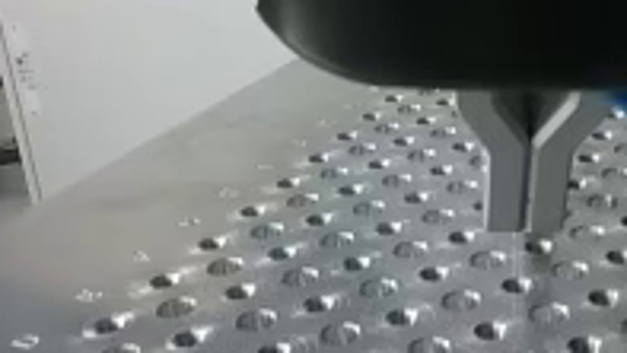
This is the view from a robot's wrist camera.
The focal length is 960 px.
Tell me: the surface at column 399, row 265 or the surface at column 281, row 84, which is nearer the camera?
The surface at column 399, row 265.
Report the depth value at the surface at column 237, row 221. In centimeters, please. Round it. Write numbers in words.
Twenty-six centimetres.
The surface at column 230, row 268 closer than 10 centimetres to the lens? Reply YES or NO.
NO.
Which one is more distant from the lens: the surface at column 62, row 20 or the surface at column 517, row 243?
The surface at column 62, row 20.
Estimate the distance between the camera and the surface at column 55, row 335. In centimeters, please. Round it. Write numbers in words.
Twenty-two centimetres.
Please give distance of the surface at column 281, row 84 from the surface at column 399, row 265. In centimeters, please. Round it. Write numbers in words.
Sixteen centimetres.
